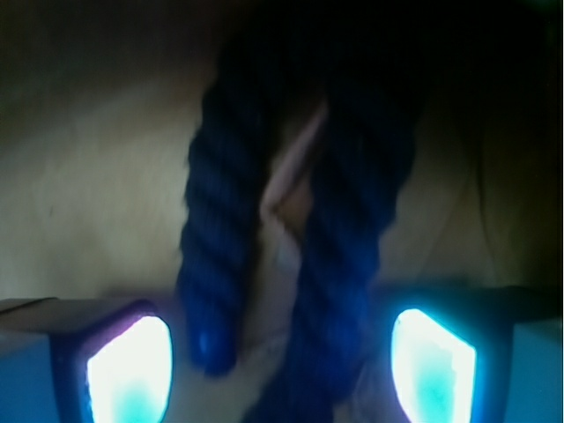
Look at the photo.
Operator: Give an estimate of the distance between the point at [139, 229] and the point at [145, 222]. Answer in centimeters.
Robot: Best guess: 0.3 cm.
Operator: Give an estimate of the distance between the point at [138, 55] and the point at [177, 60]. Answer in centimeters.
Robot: Best guess: 1.2 cm.
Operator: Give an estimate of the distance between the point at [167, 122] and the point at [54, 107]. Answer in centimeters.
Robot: Best guess: 3.7 cm.
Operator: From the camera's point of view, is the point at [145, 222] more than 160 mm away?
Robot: No.
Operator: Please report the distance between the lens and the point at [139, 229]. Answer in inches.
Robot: I'd estimate 3.6 in.
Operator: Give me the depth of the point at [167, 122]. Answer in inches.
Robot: Maybe 3.4 in.
